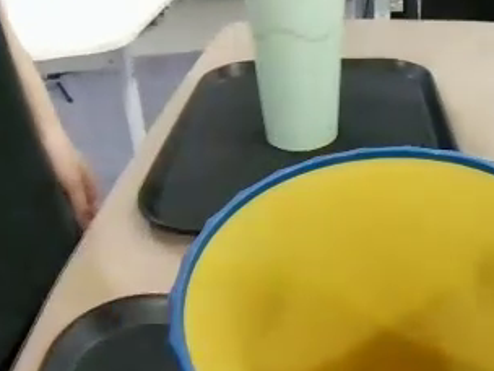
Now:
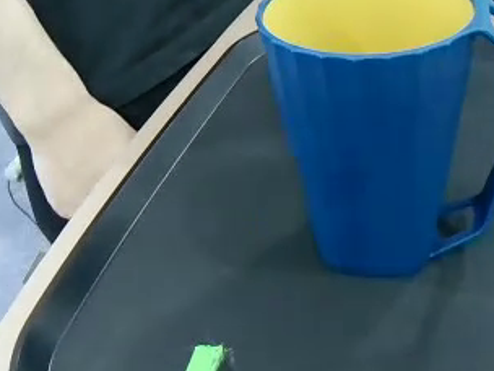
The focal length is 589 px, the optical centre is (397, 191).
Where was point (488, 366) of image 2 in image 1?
out of view
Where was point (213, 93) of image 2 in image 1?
out of view
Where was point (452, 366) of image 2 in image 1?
out of view
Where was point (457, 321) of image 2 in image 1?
out of view
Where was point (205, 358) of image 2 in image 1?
out of view
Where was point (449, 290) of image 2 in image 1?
out of view
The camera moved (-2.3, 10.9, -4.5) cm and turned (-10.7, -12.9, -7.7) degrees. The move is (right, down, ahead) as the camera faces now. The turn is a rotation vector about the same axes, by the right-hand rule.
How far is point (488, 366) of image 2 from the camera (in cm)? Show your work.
Same point in image 1: out of view, so can't triangulate
Depth by eye ~ 22.4 cm
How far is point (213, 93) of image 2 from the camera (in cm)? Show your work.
Same point in image 1: out of view, so can't triangulate
Depth by eye ~ 35.9 cm
